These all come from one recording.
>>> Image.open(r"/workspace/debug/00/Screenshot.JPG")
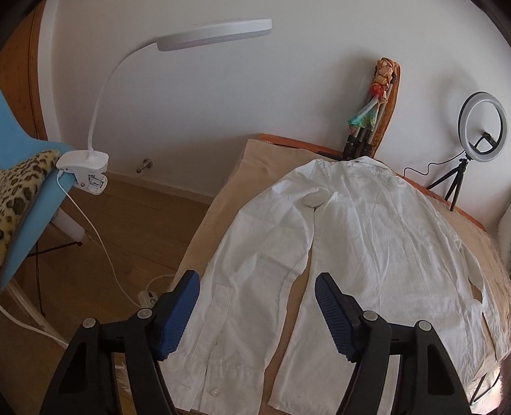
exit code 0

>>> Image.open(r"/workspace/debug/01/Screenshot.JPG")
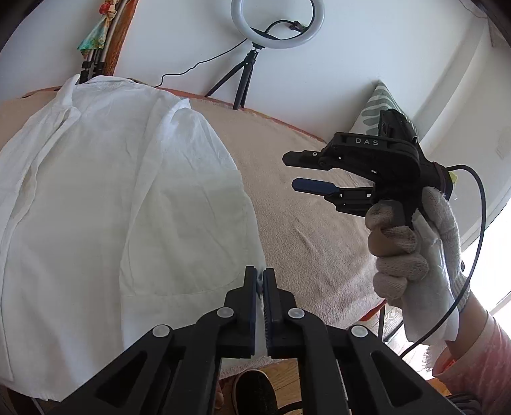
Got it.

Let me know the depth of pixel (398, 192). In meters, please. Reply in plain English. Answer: Depth: 0.160 m.
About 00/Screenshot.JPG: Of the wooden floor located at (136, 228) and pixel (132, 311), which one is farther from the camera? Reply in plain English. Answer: The wooden floor located at (136, 228) is the farther one.
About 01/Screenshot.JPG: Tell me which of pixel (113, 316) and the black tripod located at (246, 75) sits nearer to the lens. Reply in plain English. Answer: Pixel (113, 316) is closest.
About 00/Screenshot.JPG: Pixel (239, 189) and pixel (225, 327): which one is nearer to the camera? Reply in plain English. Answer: Pixel (225, 327) is closer.
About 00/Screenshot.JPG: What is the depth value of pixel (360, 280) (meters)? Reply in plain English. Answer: About 0.223 m from the camera.
